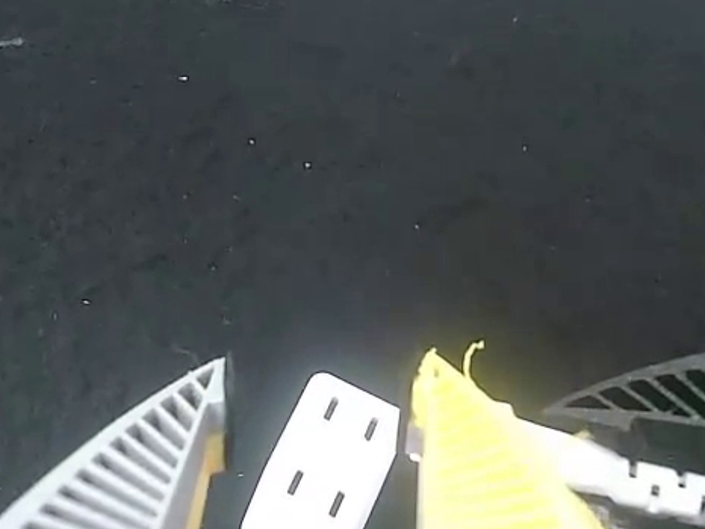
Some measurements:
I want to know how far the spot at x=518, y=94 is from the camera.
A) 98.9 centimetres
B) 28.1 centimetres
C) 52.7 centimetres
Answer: B
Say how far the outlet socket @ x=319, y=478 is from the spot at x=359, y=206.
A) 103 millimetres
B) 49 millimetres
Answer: A
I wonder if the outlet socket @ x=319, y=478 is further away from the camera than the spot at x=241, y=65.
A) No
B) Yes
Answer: A
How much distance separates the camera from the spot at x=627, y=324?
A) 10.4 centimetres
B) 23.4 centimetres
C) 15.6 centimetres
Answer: B
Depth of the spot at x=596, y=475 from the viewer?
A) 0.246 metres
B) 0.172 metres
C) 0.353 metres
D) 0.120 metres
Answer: D
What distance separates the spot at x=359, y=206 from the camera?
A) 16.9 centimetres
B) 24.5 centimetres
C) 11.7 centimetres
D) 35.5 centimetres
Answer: B
